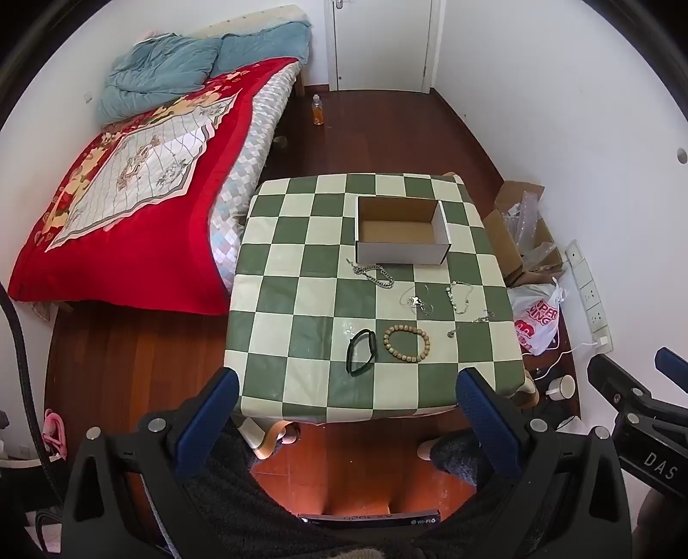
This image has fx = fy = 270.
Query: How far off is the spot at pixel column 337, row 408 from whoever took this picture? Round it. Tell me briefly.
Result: 0.40 metres.
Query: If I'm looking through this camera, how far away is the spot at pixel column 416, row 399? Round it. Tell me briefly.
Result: 0.40 metres.
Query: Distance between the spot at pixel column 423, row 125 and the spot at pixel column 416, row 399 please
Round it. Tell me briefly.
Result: Around 1.85 metres.
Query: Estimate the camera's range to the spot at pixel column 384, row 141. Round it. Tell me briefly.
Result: Estimated at 1.44 metres.
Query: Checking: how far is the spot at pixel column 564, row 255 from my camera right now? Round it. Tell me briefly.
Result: It's about 0.79 metres away.
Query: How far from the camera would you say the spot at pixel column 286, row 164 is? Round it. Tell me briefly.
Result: The spot at pixel column 286, row 164 sits about 1.35 metres away.
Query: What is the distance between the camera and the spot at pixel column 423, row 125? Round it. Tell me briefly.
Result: Approximately 1.56 metres.
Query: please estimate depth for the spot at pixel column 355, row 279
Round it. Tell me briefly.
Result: Its depth is about 0.50 metres.
